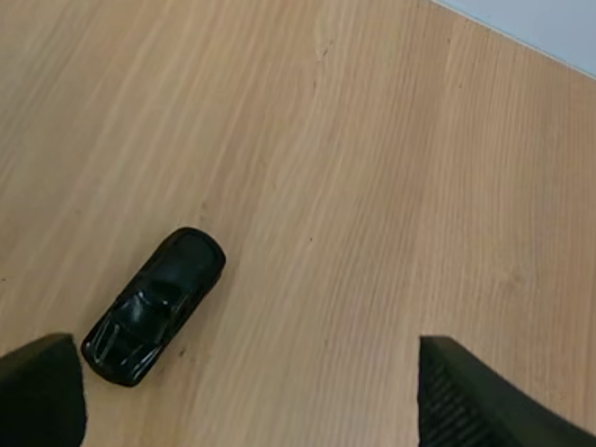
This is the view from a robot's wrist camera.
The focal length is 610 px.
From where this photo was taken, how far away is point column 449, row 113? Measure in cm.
34.6 centimetres

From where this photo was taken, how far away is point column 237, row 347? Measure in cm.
26.4 centimetres

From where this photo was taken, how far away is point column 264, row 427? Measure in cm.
25.6 centimetres

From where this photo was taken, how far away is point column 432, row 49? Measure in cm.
35.9 centimetres

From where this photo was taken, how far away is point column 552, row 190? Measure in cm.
35.2 centimetres

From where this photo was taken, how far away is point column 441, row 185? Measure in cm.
32.7 centimetres

